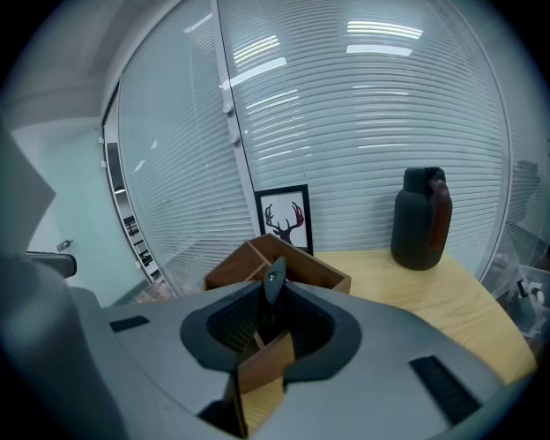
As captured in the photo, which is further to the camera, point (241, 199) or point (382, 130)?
point (241, 199)

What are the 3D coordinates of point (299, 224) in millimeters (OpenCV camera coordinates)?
(66, 12, 355)

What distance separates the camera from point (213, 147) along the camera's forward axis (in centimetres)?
40.7

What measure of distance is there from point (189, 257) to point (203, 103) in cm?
76.0

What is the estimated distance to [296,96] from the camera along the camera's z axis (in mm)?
284

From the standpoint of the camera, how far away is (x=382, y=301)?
0.181 meters

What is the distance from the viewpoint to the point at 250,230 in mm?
474

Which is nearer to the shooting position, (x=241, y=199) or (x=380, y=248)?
(x=380, y=248)

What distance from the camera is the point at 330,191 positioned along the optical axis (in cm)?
35.2

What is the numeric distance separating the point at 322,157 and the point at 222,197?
0.360 meters

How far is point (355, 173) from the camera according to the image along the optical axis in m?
0.313

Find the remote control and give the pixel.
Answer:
[273,279]

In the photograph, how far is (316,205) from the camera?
0.376 metres

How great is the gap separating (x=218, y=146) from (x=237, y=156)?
0.112m

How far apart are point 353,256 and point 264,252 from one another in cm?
24.1

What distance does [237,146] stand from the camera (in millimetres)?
352

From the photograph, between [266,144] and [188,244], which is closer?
[266,144]

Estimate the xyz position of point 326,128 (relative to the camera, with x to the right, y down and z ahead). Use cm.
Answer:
(13.6, -24.2, 29.6)
